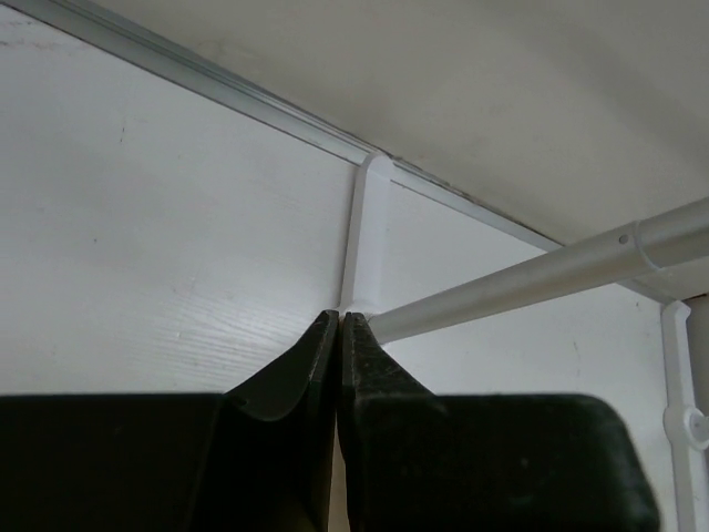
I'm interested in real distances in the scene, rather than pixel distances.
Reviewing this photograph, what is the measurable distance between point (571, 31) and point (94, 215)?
39.2 cm

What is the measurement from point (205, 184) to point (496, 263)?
338 millimetres

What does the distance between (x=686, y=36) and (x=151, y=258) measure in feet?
1.458

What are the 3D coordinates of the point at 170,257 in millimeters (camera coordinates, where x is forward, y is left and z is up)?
(335, 145, 11)

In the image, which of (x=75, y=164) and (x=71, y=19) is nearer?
(x=75, y=164)

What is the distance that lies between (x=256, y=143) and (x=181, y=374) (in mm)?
216

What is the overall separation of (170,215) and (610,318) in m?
0.574

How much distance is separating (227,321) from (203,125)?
17.6 cm

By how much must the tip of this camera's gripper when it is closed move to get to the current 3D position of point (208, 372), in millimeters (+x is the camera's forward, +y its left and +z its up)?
(175, 106, -59)

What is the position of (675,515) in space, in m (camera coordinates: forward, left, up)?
(0.543, -0.401, -0.307)

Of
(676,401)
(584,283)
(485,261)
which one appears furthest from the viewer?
(676,401)

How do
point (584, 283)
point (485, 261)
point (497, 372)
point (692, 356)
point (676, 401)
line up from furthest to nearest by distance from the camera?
point (692, 356)
point (676, 401)
point (485, 261)
point (497, 372)
point (584, 283)

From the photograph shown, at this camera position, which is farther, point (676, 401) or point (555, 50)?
point (676, 401)

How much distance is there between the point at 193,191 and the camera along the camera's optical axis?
14.16 inches

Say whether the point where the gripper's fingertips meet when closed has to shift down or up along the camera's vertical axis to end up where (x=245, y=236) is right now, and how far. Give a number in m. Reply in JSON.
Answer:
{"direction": "up", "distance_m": 0.047}

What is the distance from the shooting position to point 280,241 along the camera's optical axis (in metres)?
0.385

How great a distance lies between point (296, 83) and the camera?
0.415m

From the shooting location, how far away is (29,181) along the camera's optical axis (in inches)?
11.95

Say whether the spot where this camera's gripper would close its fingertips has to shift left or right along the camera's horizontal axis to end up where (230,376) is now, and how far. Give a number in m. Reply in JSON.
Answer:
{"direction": "left", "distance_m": 0.091}

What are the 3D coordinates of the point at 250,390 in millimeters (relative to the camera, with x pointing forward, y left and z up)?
(81, 20, -22)

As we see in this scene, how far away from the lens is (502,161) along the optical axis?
1.578ft

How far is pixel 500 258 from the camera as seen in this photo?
52.2cm

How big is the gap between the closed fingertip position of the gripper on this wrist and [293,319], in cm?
22.6

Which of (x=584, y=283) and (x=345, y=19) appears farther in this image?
(x=345, y=19)

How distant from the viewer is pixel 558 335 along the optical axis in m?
0.533

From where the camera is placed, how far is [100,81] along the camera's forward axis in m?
0.348

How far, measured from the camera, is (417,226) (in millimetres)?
471
